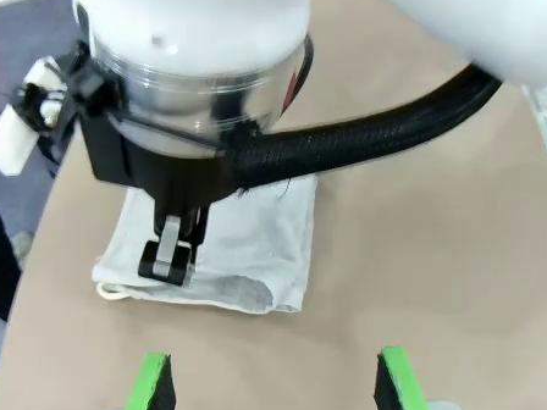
Question: Is the towel at (241, 245) at less than 80 cm from the camera?
A) Yes
B) No
Answer: A

Question: Tell me the distance between the camera and point (106, 192).
A) 46.1 cm
B) 93.1 cm
C) 22.8 cm
Answer: A

Question: How far is the towel at (241, 245) away from point (383, 198)?
A) 15.4 cm
B) 7.3 cm
C) 32.2 cm
Answer: A

Question: ok so point (25, 138) and point (398, 117), which one is further away from the camera in this shot
A) point (398, 117)
B) point (25, 138)
Answer: B

Question: How much further from the lens than point (274, 372) is point (383, 198)?
A) 5.4 cm
B) 9.5 cm
C) 16.9 cm
Answer: B

